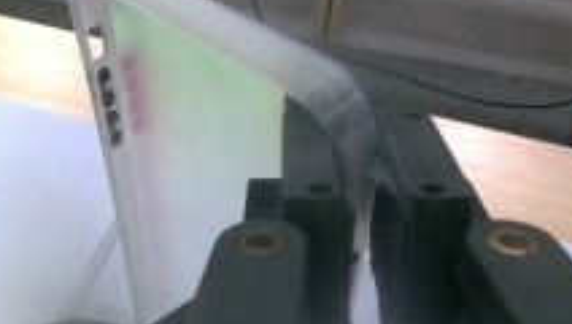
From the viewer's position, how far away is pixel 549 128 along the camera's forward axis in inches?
58.10

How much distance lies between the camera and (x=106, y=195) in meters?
0.302

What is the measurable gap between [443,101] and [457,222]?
1.493m

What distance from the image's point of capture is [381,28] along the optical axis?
165.9 centimetres

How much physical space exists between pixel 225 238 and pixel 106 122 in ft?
0.387

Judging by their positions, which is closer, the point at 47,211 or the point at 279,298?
the point at 279,298

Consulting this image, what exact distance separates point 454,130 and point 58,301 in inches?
10.27

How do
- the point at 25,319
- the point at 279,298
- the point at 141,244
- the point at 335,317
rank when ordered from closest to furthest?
the point at 279,298 < the point at 335,317 < the point at 141,244 < the point at 25,319

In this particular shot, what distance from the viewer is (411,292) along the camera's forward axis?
0.080m

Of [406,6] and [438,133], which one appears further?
[406,6]

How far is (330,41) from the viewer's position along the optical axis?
1632 millimetres

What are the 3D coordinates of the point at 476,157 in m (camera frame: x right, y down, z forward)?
(0.122, -0.003, 0.375)

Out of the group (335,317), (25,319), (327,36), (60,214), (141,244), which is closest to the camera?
(335,317)

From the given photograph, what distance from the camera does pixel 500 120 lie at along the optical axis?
1479mm

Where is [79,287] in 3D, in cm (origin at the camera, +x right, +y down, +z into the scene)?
(-9.1, 5.5, 26.6)

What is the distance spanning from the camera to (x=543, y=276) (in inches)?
2.54

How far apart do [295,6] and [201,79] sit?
1519 millimetres

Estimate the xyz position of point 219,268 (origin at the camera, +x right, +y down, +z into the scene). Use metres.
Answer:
(-0.007, 0.012, 0.067)

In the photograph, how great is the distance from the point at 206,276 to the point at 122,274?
0.719 feet

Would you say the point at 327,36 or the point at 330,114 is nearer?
the point at 330,114

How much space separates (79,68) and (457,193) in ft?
1.224

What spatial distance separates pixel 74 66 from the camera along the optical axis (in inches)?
15.96

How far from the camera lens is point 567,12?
1770 mm
